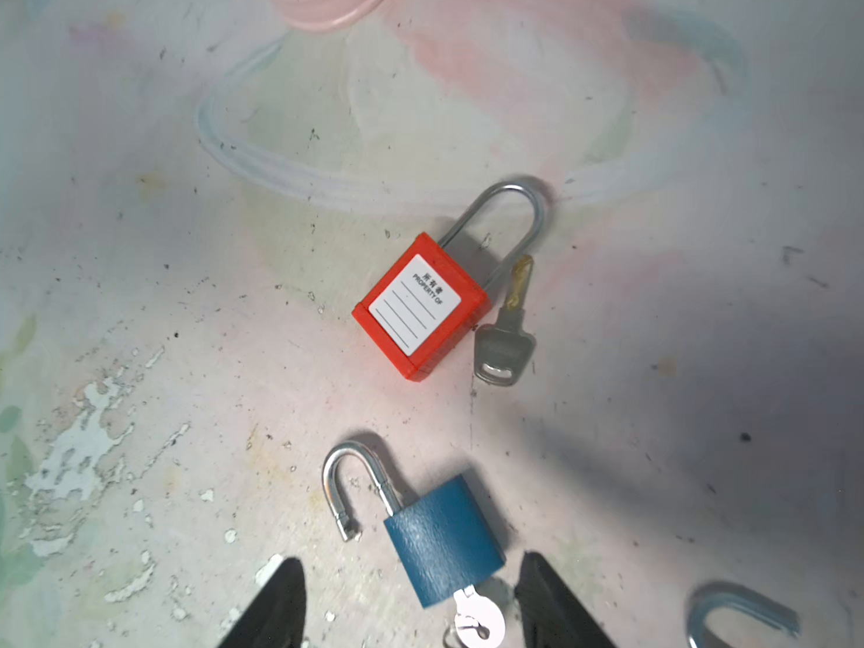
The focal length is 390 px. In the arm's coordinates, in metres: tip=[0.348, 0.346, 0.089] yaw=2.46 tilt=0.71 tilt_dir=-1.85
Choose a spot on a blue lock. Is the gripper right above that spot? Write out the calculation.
Blue lock: at (442, 542)
Going straight down, the gripper lands at: (452, 519)
Error right in the image: about -0.004 m
Error up in the image: about -0.007 m
Image right, in the arm's axes = (cos(yaw), sin(yaw)) = (cos(2.46), sin(2.46)) = (-0.777, 0.630)
Image up, in the arm's axes = (-sin(yaw), cos(yaw)) = (-0.630, -0.777)
Move = error right * image right + error up * image up = -0.004 * (-0.777, 0.630) + (-0.007) * (-0.630, -0.777) = (0.008, 0.003) m
Goal = tip + move = (0.348, 0.346) + (0.008, 0.003) = (0.356, 0.349) m
Length of the move = sqrt(0.008^2 + 0.003^2) = 0.009 m
Lined up (within 0.02 m)? 0.009 < 0.02, so yes
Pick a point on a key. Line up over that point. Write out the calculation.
Key: at (476, 624)
Going straight down, the gripper lands at: (452, 519)
Error right in the image: about 0.006 m
Error up in the image: about -0.038 m
Image right, in the arm's axes = (cos(yaw), sin(yaw)) = (cos(2.46), sin(2.46)) = (-0.777, 0.630)
Image up, in the arm's axes = (-sin(yaw), cos(yaw)) = (-0.630, -0.777)
Move = error right * image right + error up * image up = 0.006 * (-0.777, 0.630) + (-0.038) * (-0.630, -0.777) = (0.019, 0.033) m
Goal = tip + move = (0.348, 0.346) + (0.019, 0.033) = (0.367, 0.379) m
Length of the move = sqrt(0.019^2 + 0.033^2) = 0.038 m
Already lined up (within 0.02 m)? 0.038 >= 0.02, so no
